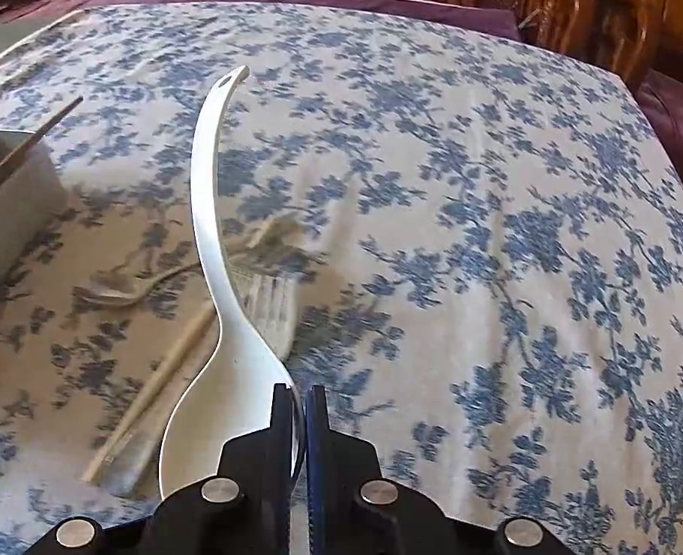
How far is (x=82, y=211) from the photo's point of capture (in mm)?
301

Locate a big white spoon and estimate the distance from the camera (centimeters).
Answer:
(211,201), 13.6 centimeters

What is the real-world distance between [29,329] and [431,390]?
0.233 metres

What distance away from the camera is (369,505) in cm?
7.4

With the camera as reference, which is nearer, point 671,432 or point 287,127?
point 671,432

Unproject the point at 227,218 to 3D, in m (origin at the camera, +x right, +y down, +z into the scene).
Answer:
(-0.076, -0.040, 0.301)

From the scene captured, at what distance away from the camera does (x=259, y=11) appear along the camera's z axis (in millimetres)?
618

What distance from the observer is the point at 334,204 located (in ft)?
1.036

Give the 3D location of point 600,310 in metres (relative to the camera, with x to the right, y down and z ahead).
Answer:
(0.170, 0.021, 0.268)

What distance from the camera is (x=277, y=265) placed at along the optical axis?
0.275 metres

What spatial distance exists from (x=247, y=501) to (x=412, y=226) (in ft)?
0.824

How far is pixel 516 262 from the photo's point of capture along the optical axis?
291 millimetres

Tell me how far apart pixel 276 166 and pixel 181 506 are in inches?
11.85

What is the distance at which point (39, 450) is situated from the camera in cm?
18.3

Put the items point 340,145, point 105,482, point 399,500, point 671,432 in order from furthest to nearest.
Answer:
1. point 340,145
2. point 671,432
3. point 105,482
4. point 399,500

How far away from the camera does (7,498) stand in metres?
0.163

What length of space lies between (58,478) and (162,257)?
14.9 centimetres

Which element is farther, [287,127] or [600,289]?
[287,127]
